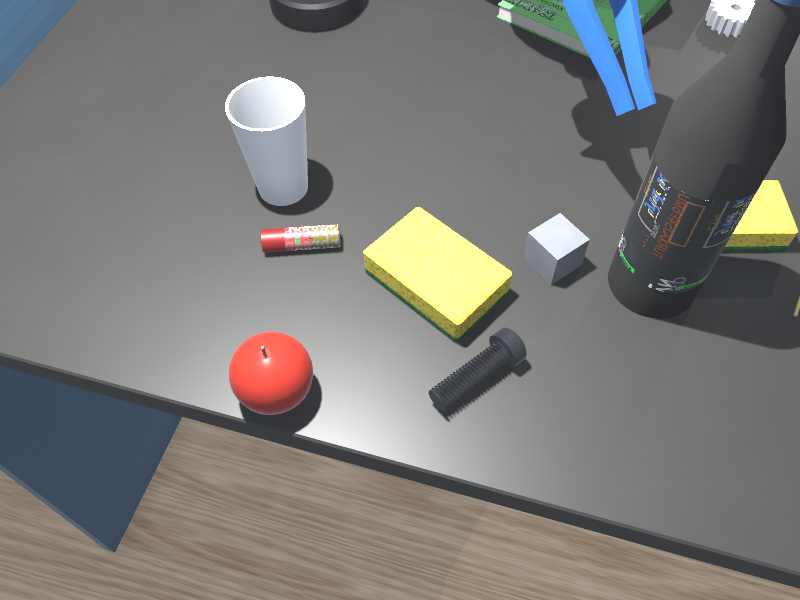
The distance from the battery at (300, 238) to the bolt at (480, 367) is 20 cm.
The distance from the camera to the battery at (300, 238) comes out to 65 cm.
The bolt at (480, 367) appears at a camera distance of 57 cm.
